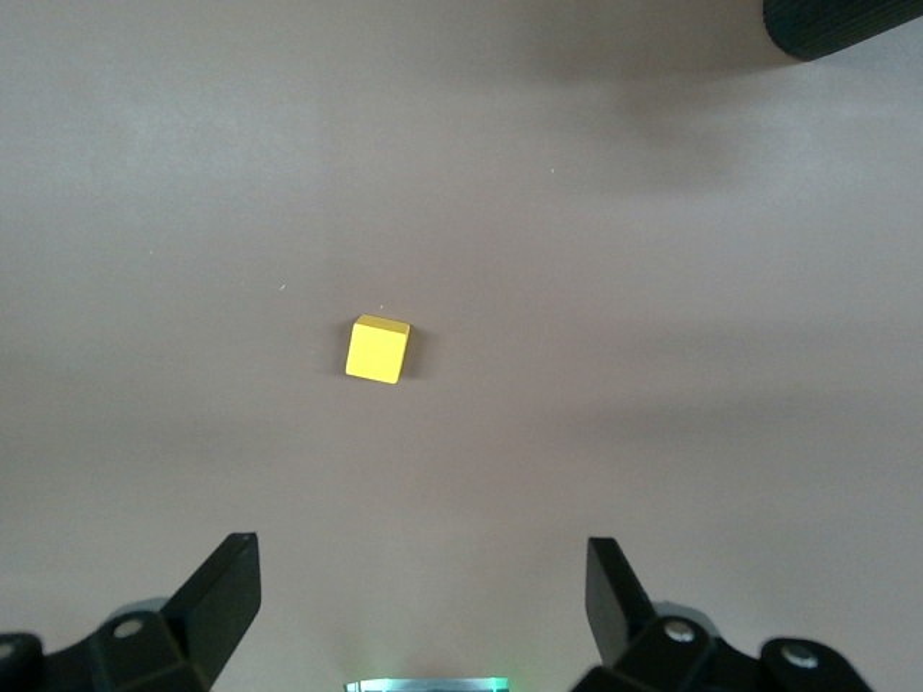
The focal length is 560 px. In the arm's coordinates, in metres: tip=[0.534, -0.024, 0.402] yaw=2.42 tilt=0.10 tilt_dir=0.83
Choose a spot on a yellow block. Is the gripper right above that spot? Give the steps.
Yellow block: pixel (380, 339)
Going straight down, the gripper lands at: (450, 322)
Error right in the image ≈ -0.063 m
Error up in the image ≈ -0.007 m
Image right, in the arm's axes = (cos(yaw), sin(yaw)) = (cos(2.42), sin(2.42)) = (-0.751, 0.661)
Image up, in the arm's axes = (-sin(yaw), cos(yaw)) = (-0.661, -0.751)
Move = error right × image right + error up × image up = -0.063 × (-0.751, 0.661) + (-0.007) × (-0.661, -0.751) = (0.052, -0.036) m
Goal = tip + move = (0.534, -0.024) + (0.052, -0.036) = (0.586, -0.060) m
Distance to move = √(0.052² + (-0.036)²) = 0.063 m
Lined up (within 0.02 m)? 0.063 ≥ 0.02, so no
